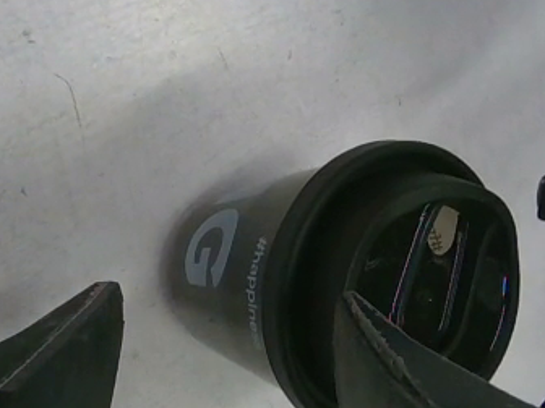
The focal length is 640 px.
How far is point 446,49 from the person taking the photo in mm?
353

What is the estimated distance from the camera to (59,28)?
0.739 ft

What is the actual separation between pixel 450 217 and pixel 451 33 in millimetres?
210

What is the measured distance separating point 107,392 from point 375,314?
0.200ft

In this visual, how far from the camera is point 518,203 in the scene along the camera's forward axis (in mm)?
392

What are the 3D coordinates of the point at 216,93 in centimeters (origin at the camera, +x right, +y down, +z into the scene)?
(-2.3, -4.6, 26.4)

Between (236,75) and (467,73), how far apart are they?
156 millimetres

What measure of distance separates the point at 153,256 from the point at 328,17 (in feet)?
0.463

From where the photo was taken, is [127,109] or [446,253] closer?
[446,253]

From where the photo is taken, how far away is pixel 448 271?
181mm

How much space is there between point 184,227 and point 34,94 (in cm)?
7.5

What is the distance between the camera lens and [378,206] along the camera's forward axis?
0.536ft

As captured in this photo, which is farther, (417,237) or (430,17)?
(430,17)

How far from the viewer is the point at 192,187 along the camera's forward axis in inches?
10.10

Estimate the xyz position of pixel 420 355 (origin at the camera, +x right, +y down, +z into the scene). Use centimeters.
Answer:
(2.3, 2.4, 10.0)

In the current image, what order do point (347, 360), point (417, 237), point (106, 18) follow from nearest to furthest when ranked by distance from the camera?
1. point (347, 360)
2. point (417, 237)
3. point (106, 18)

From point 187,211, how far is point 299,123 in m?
0.070

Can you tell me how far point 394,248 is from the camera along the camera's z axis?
0.549ft

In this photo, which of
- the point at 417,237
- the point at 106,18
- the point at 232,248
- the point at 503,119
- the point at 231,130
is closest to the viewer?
the point at 417,237

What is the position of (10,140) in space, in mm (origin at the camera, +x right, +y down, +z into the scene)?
(-89, -22, 214)

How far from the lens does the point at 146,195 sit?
0.245 metres

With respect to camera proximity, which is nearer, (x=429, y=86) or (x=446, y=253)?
(x=446, y=253)

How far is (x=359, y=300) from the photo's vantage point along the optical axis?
133mm
